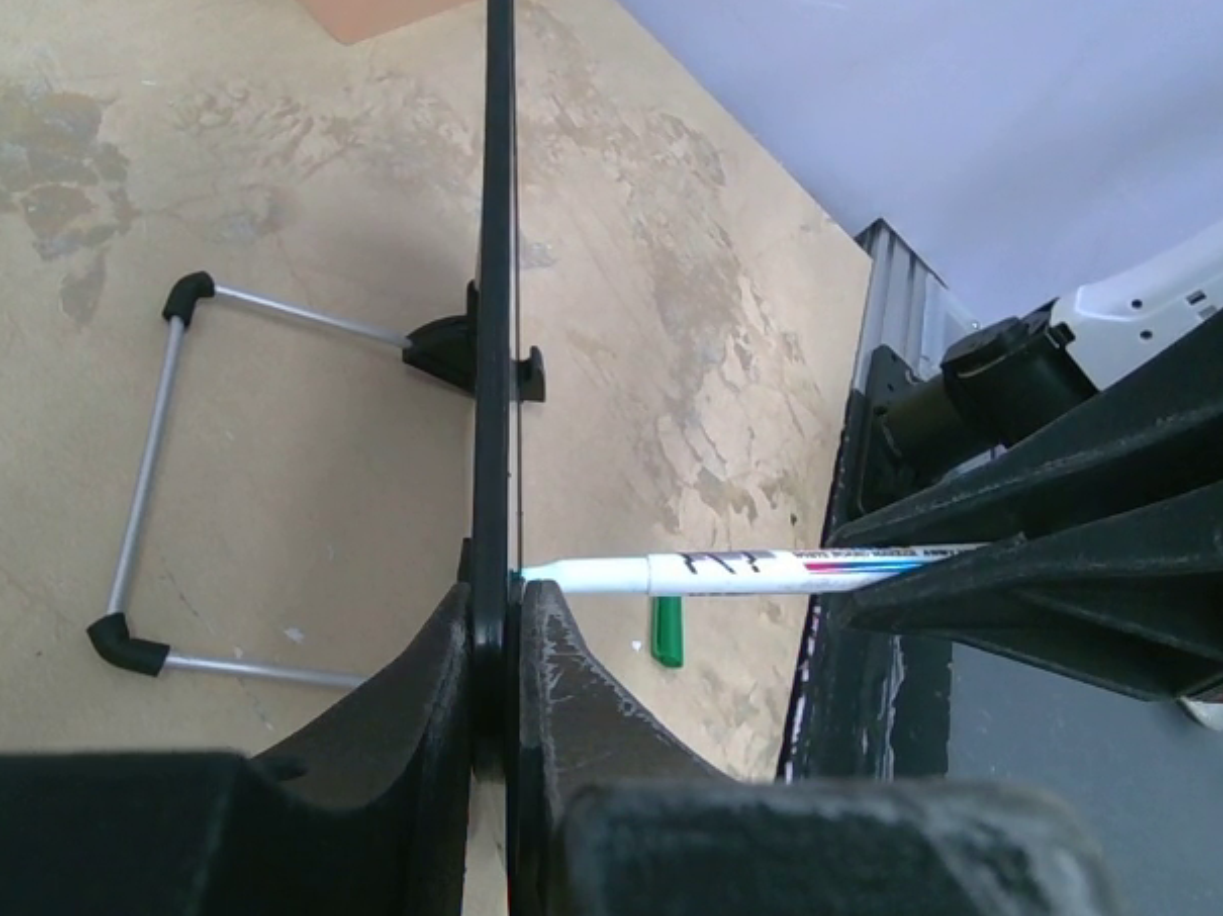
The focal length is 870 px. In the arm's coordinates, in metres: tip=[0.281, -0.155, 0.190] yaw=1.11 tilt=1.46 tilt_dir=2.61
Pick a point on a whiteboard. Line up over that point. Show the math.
Whiteboard: at (500, 265)
Where the gripper would land: (219, 811)
Offset right in the picture ~ -0.015 m (measured parallel to the ground, though from here the point appears right of the landing spot)
Offset up in the picture ~ 0.059 m
Picture right, in the arm's axes = (cos(yaw), sin(yaw)) = (cos(1.11), sin(1.11)) = (0.445, 0.896)
Picture up, in the arm's axes = (-sin(yaw), cos(yaw)) = (-0.896, 0.445)
Move = offset right * picture right + offset up * picture up = -0.015 * (0.445, 0.896) + 0.059 * (-0.896, 0.445) = (-0.060, 0.013) m
New position = tip + move = (0.281, -0.155) + (-0.060, 0.013) = (0.221, -0.142) m
Distance to move = sqrt((-0.060)**2 + 0.013**2) = 0.061 m
Lined up before the move (within 0.02 m)? 0.061 >= 0.02, so no
